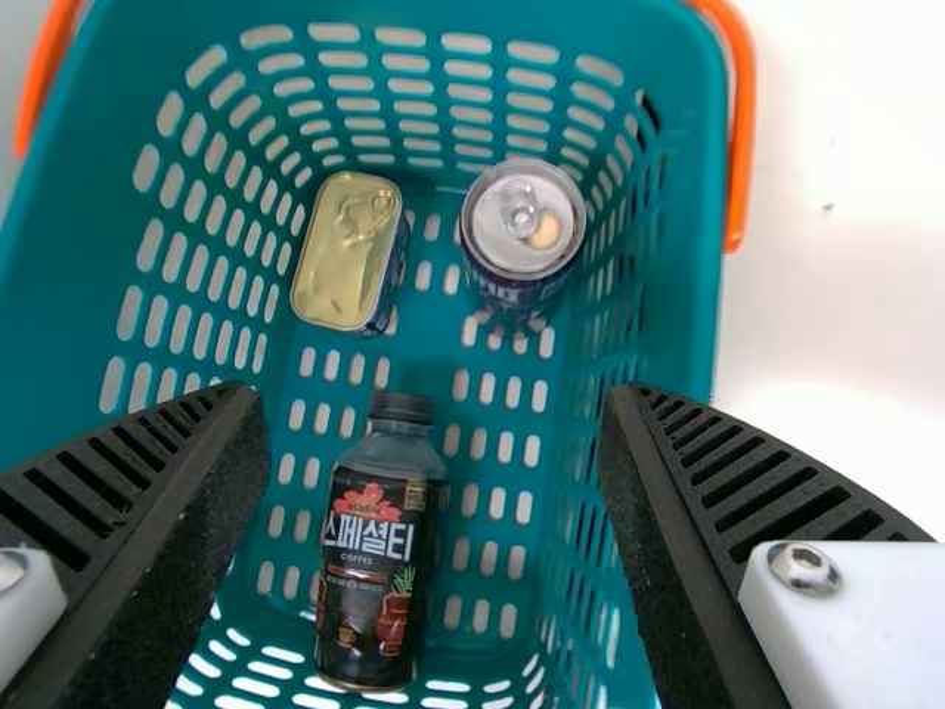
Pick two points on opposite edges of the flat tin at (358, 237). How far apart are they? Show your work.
Physical size ≈ 10.5 cm
Opposite edges: (333, 330), (375, 176)
Apparent size = sqrt((375 - 333)^2 + (330 - 176)^2) = 160 px
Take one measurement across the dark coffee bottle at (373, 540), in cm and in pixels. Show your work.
Physical size ≈ 6.3 cm
Opposite edges: (324, 533), (433, 550)
Apparent size = sqrt((433 - 324)^2 + (550 - 533)^2) = 110 px
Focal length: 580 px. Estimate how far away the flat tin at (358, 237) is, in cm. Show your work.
Depth = focal length * physical size / apparent size = 580 * 10.5 / 160 = 38.1 cm
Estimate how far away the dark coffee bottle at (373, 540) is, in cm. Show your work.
Depth = focal length * physical size / apparent size = 580 * 6.3 / 110 = 33.2 cm
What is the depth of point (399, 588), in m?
0.314
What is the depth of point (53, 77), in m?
0.226
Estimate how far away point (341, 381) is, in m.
0.402
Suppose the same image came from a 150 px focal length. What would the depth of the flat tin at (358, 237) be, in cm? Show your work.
Depth = focal length * physical size / apparent size = 150 * 10.5 / 160 = 9.8 cm
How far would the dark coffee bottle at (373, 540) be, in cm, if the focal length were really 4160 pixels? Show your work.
Depth = focal length * physical size / apparent size = 4160 * 6.3 / 110 = 238.3 cm
